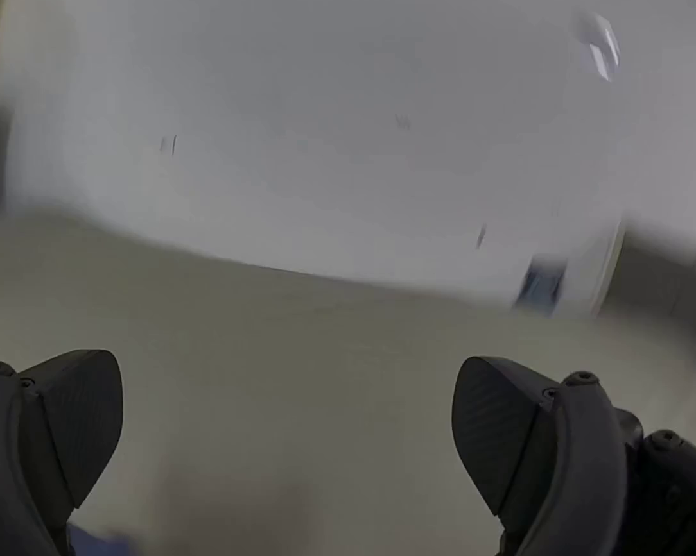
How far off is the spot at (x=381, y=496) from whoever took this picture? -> Close to 36.1 cm.
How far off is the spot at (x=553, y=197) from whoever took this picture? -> Close to 109.0 cm.
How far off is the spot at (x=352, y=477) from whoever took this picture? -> Close to 38.2 cm.
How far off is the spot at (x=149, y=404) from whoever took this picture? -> Close to 38.9 cm.
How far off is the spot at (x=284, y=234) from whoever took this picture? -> Close to 102.1 cm.
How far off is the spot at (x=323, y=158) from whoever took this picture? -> Close to 96.0 cm.
